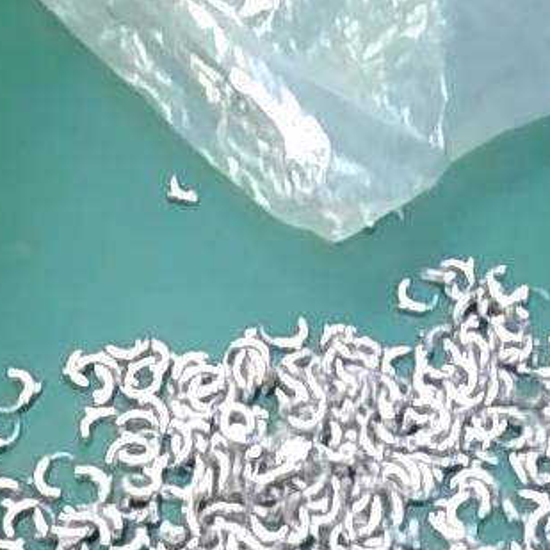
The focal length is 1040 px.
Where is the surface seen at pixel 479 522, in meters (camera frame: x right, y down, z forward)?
(0.062, 0.075, 0.317)

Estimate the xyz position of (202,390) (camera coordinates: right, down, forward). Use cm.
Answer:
(-2.4, 3.8, 34.2)

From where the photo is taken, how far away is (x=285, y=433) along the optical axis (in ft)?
1.07

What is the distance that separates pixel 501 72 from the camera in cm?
39.1

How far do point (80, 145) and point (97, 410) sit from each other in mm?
115

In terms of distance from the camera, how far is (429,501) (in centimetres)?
31.9

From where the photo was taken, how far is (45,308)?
366 millimetres

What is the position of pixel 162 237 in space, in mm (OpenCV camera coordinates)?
(-41, -14, 384)

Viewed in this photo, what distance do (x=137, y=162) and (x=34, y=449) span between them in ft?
0.40

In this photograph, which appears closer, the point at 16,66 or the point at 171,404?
the point at 171,404

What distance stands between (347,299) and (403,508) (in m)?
0.08

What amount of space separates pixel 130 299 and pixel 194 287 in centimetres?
2.3

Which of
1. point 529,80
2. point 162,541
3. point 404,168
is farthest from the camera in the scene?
point 529,80

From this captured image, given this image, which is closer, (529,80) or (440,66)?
(440,66)

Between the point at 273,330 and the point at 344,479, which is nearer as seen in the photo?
the point at 344,479

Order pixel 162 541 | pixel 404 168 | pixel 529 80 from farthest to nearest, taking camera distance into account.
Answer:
pixel 529 80, pixel 404 168, pixel 162 541

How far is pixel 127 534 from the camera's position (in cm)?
31.1

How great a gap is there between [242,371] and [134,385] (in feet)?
0.12

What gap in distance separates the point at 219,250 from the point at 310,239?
0.03m

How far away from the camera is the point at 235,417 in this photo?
1.091 ft

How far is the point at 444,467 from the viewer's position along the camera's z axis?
1.065 feet

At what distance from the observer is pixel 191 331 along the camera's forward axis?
35.4cm

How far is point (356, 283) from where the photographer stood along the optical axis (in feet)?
1.21
